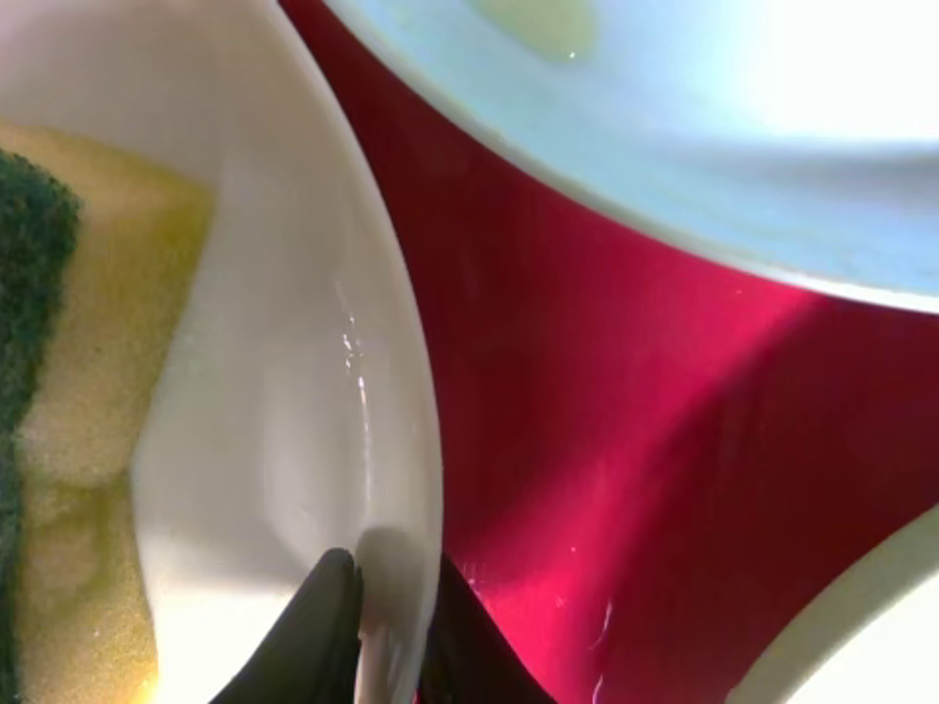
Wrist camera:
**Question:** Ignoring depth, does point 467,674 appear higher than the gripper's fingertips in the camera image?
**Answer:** No.

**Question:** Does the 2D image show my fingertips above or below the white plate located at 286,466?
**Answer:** Below.

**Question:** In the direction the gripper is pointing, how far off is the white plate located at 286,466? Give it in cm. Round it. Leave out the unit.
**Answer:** 1

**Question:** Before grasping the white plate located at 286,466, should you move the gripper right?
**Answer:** No.

